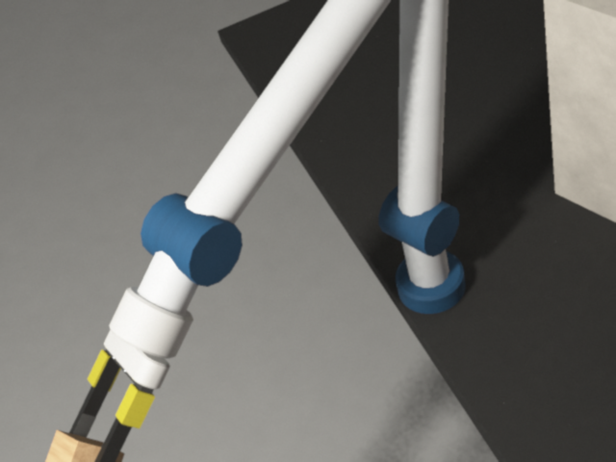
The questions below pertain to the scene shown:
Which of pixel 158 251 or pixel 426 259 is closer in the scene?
pixel 158 251

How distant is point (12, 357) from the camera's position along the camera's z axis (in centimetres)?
238.4

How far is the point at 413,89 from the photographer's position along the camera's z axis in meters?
1.235

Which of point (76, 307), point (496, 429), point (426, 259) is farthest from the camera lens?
point (76, 307)

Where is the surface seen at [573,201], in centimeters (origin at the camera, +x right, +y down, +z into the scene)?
(37.4, -4.1, 152.8)

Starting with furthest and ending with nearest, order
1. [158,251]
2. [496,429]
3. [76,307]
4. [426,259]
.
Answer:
[76,307]
[426,259]
[496,429]
[158,251]

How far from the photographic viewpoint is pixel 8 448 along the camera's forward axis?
7.270ft

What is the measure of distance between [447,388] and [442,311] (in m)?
0.693

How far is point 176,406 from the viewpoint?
2.200 m

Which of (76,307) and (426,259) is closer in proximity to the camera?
(426,259)

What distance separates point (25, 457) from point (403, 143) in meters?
1.265

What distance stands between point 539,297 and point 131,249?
4.353ft

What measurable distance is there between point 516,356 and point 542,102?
48.6cm

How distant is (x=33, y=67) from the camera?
10.309ft

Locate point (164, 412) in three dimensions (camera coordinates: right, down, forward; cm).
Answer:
(-29.2, 36.8, 219.6)

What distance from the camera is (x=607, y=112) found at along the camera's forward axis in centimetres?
135.5

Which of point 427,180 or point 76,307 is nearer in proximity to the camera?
point 427,180

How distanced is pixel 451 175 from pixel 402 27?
44.9cm

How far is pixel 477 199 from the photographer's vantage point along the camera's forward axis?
1.569 meters

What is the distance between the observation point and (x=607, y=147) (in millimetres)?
1398

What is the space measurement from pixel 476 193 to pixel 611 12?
15.64 inches

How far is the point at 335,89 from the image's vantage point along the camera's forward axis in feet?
5.931

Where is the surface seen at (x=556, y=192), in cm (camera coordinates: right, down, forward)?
(35.5, -5.4, 154.4)
